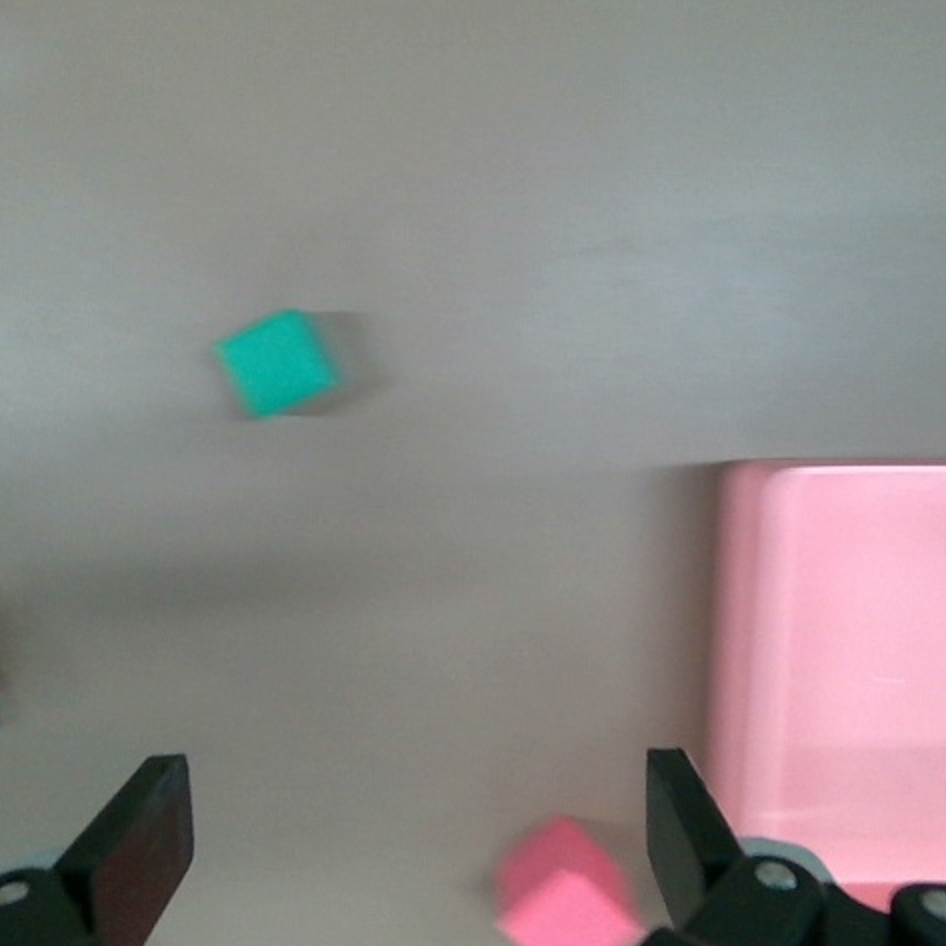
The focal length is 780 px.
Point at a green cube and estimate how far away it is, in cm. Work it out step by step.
Pixel: (277, 361)
Endpoints: (234, 387), (321, 341)
Apparent size = √((321 - 234)² + (387 - 341)²) = 98 px
Physical size ≈ 5.7 cm
Depth = focal length × physical size / apparent size = 780 × 5.7 / 98 = 45.4 cm
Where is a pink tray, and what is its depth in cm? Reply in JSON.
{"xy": [913, 639], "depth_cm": 50.6}
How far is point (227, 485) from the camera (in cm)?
49.7
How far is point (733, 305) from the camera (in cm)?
47.4
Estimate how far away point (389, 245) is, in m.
0.47
